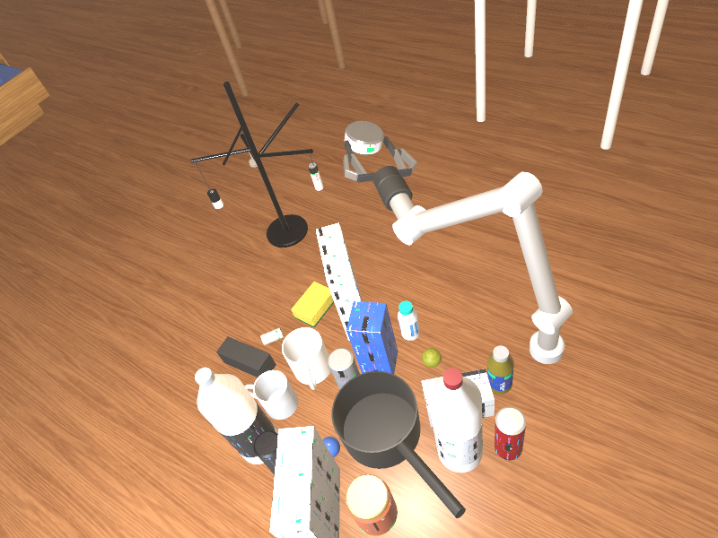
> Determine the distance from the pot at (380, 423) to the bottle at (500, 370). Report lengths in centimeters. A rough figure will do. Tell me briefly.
Roughly 27 cm in a straight line.
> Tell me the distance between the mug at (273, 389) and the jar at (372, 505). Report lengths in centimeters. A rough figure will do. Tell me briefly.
Just about 38 cm.
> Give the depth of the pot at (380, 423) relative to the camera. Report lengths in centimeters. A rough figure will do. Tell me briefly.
Around 114 cm.
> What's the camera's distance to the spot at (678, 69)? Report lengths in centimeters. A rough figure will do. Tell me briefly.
Looks like 170 cm.
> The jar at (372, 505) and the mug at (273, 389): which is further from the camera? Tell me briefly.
It's the mug.
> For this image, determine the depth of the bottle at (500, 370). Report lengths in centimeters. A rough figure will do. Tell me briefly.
The camera is 107 cm from the bottle at (500, 370).
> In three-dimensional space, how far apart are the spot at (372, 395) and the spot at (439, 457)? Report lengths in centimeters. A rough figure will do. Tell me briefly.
It's about 19 cm.
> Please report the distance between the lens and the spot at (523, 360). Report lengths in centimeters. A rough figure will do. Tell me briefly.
Approximately 118 cm.
